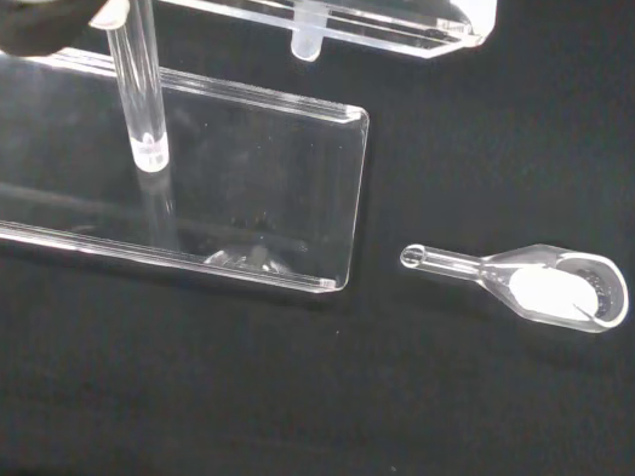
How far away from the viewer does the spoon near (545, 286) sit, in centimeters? approx. 35.2 centimetres
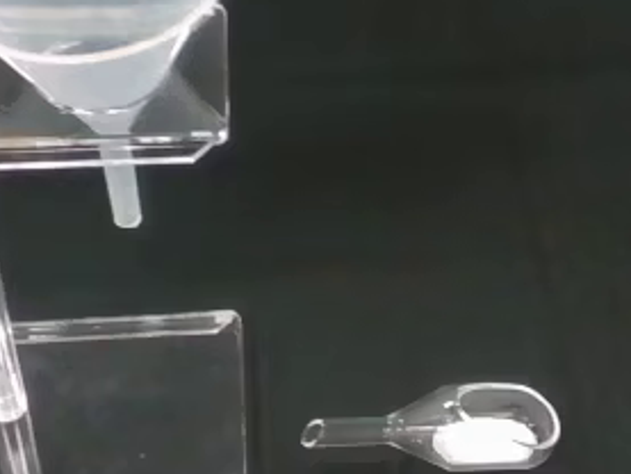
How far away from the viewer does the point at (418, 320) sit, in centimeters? approx. 63.9 centimetres
